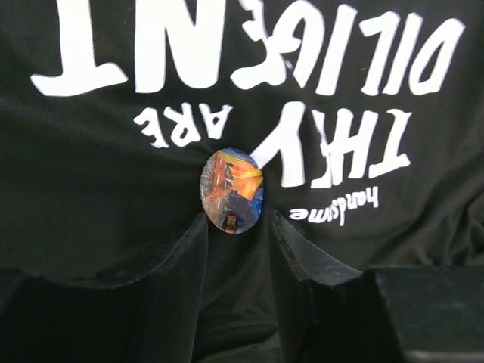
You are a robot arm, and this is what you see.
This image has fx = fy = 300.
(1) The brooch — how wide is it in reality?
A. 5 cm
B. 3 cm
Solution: B. 3 cm
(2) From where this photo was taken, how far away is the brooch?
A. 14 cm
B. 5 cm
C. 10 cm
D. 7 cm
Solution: A. 14 cm
